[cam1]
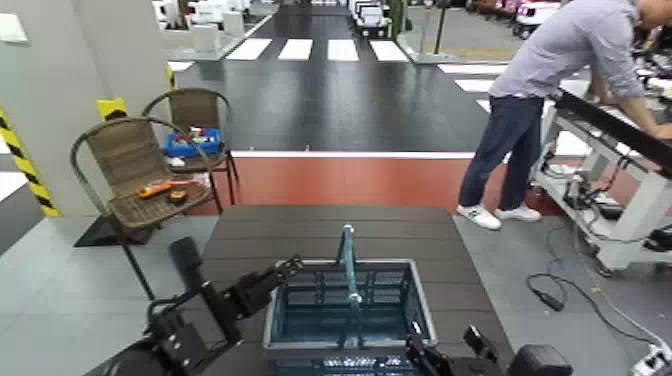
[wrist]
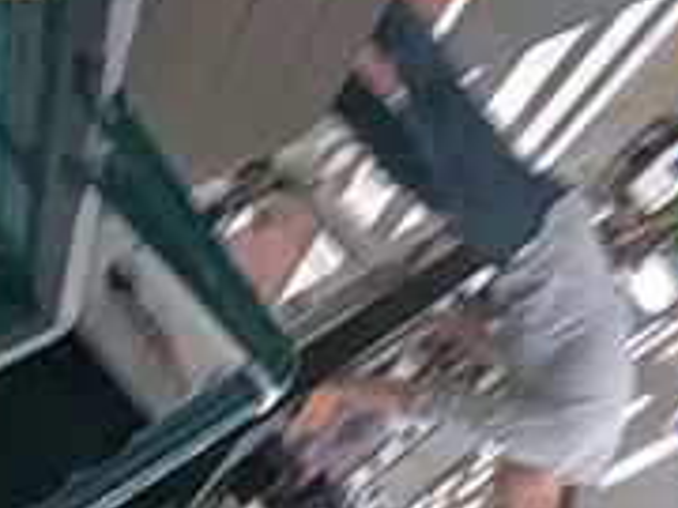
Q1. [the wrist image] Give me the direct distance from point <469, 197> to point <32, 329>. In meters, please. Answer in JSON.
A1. {"value_m": 1.5}

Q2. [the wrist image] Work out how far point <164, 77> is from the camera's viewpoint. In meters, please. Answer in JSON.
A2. {"value_m": 0.7}

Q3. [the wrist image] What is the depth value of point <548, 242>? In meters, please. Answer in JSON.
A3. {"value_m": 1.8}

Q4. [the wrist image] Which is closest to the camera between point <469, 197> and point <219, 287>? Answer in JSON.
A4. {"value": "point <219, 287>"}

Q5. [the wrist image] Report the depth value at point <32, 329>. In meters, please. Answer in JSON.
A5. {"value_m": 0.4}

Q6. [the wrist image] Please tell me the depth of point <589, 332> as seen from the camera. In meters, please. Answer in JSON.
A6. {"value_m": 1.8}

